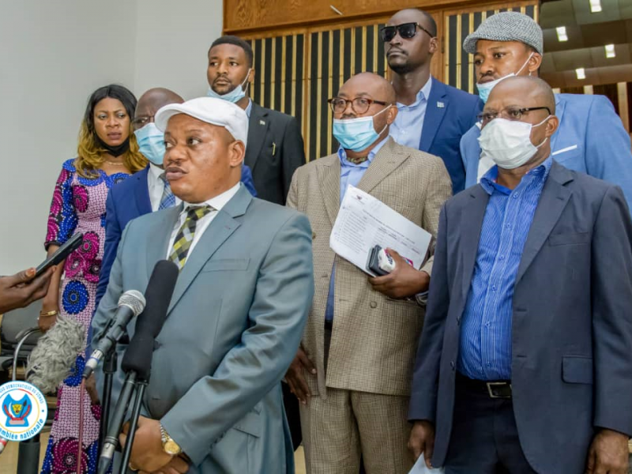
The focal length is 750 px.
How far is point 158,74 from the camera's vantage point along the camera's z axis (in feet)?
23.7

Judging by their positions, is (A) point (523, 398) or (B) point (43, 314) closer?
(A) point (523, 398)

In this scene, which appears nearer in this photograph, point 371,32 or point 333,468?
point 333,468

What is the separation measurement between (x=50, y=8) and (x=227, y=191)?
5.13 meters

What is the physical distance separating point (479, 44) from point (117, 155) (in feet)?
5.86

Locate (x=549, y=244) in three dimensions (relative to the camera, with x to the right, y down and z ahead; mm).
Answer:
(669, 22, 2152)

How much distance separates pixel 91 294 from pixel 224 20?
419 centimetres

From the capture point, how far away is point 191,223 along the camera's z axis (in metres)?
2.25

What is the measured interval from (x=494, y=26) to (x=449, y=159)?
59 cm

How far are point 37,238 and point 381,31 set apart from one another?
3.98 m

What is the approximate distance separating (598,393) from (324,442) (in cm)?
102

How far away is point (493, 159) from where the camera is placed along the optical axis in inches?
93.4

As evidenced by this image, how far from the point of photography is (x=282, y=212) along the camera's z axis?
2.23m

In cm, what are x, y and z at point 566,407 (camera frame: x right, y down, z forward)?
(68, 46, 204)

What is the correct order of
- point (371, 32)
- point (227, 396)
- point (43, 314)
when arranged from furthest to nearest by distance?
point (371, 32) → point (43, 314) → point (227, 396)

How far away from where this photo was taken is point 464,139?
3039mm

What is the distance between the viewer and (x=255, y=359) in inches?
77.9

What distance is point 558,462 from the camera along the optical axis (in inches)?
79.1

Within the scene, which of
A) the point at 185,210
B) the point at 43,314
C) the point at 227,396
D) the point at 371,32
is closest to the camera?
the point at 227,396

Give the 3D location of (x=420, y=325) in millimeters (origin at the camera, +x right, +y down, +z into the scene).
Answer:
(389, 328, 2793)

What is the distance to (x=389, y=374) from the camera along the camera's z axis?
2646 mm

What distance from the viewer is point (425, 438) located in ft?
7.70

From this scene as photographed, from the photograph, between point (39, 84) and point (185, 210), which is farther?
point (39, 84)
